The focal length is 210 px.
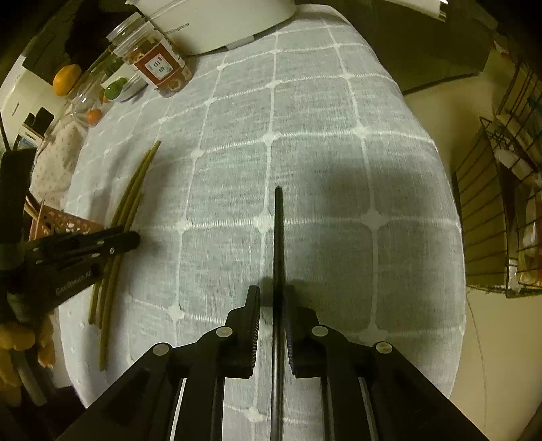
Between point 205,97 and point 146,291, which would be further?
point 205,97

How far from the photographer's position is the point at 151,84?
0.621ft

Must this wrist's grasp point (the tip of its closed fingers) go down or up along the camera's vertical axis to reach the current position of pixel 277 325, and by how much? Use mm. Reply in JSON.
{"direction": "down", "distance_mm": 18}

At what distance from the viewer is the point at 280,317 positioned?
0.409 ft

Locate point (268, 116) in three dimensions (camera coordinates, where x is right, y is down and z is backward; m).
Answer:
(-0.003, -0.105, -0.158)

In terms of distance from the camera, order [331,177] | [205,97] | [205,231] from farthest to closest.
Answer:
[205,97]
[205,231]
[331,177]

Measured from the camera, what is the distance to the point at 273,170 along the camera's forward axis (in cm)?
14.7

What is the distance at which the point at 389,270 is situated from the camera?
11.1 cm

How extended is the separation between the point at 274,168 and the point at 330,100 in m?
0.080

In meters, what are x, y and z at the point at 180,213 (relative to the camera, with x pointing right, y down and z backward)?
(-0.079, -0.021, -0.165)

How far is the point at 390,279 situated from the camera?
11.0cm

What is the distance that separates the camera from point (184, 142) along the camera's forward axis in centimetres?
18.3

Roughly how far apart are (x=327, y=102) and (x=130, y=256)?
23.3 cm

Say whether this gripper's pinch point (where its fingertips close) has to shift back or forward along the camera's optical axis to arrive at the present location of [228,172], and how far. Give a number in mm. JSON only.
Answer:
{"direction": "forward", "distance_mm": 30}

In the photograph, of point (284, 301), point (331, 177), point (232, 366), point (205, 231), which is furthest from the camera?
point (205, 231)

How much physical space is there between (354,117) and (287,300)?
14.3cm

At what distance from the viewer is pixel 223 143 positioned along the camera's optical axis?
0.167 meters

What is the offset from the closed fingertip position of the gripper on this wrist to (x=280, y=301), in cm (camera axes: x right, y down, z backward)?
(0.4, 0.3, 0.3)

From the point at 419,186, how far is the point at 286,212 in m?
0.096

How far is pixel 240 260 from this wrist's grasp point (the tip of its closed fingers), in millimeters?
34

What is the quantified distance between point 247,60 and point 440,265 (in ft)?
0.929

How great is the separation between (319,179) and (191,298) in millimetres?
128

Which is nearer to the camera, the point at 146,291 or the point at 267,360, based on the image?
the point at 267,360

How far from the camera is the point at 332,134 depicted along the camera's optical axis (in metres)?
0.139

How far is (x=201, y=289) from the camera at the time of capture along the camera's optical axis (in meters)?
0.146

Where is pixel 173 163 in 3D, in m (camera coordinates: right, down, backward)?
(-0.099, -0.075, -0.182)
